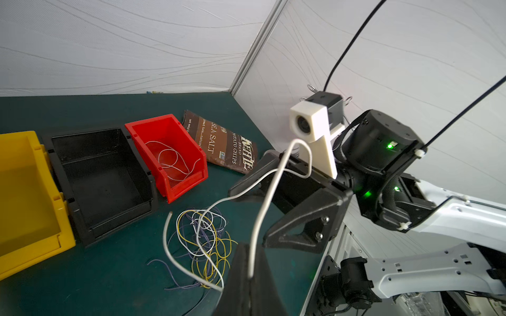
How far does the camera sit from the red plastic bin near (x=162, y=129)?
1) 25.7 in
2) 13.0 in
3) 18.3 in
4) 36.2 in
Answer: 3
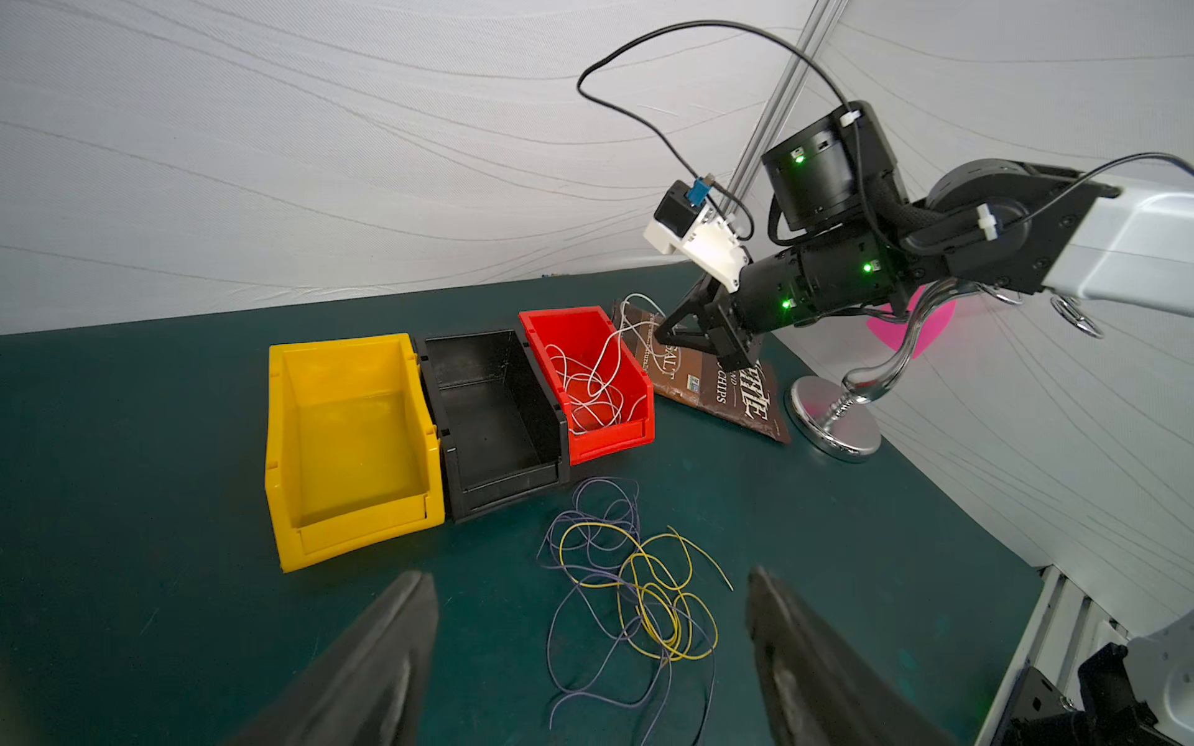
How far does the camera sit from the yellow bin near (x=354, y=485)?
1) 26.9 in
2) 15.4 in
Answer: 2
